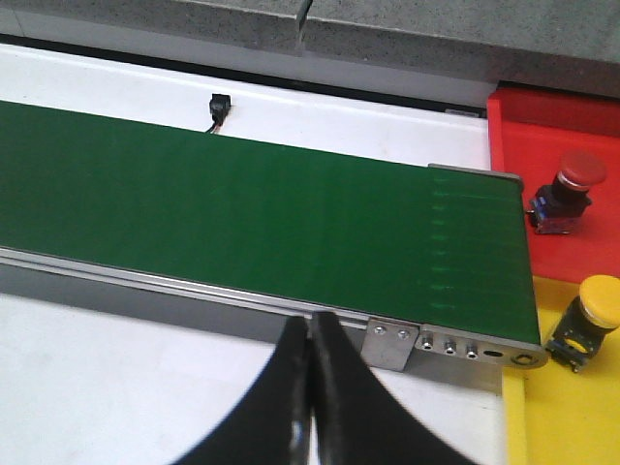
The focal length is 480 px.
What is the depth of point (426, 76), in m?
0.538
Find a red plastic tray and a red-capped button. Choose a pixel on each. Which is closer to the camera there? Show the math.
Red plastic tray: pixel (535, 125), depth ≈ 54.6 cm
Red-capped button: pixel (582, 169), depth ≈ 39.6 cm
Comparison: 39.6 < 54.6
Closer to the camera: red-capped button
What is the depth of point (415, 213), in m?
0.369
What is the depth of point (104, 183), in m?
0.377
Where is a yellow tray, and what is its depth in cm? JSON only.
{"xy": [563, 414], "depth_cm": 34.4}
